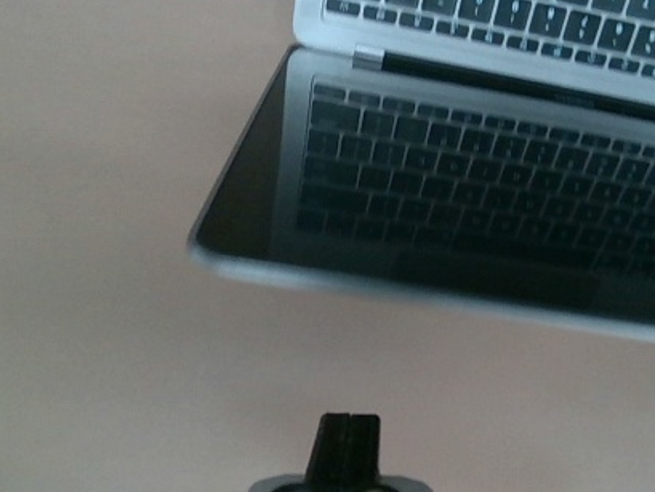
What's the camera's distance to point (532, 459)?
About 43.7 cm
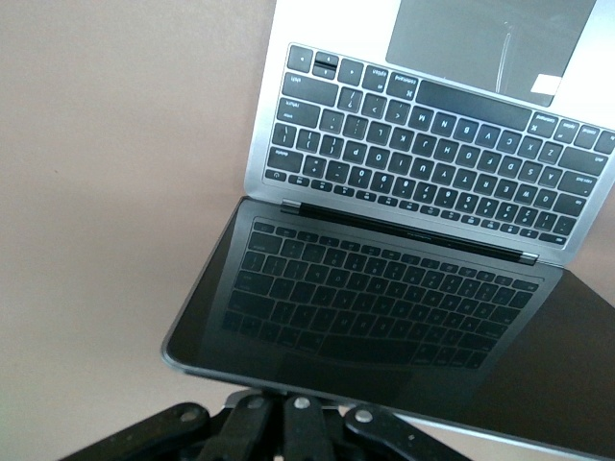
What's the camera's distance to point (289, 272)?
About 22.3 cm
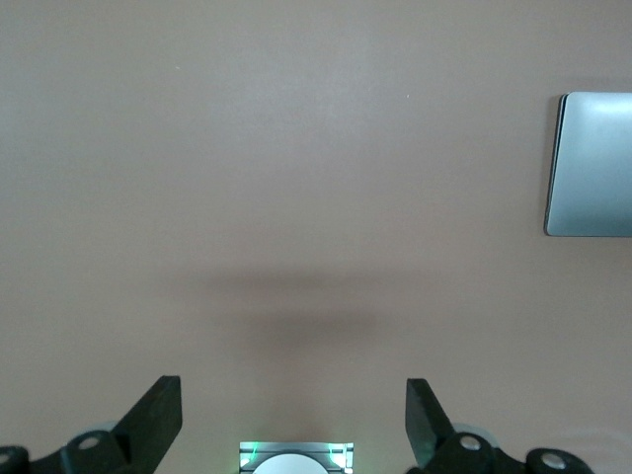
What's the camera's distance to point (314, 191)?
About 57.0 cm
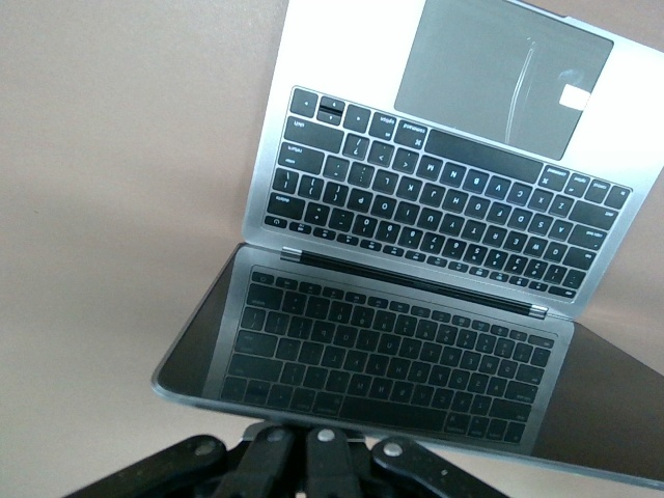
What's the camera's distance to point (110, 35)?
About 25.7 cm
